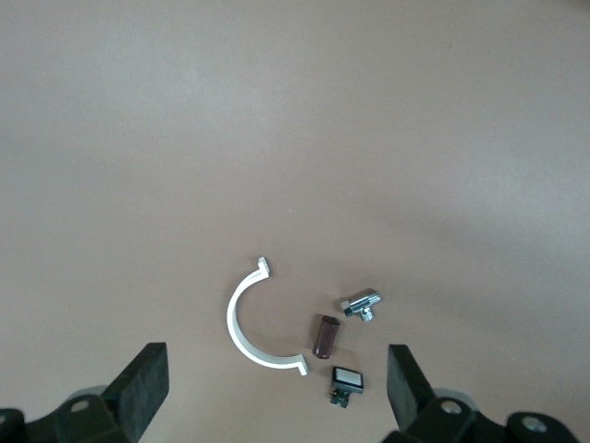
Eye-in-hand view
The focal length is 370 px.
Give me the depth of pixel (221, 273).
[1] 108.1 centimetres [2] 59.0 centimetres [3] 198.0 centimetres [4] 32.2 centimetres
2
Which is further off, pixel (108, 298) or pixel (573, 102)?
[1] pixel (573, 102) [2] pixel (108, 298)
2
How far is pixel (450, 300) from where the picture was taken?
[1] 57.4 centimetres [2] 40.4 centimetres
1
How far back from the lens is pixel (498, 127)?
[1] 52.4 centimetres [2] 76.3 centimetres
1
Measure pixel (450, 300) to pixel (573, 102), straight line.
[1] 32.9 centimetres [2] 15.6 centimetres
1
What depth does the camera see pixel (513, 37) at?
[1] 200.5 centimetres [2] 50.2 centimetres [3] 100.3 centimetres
2
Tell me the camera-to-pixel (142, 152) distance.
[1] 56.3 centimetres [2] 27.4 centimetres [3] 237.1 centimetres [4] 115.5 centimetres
1
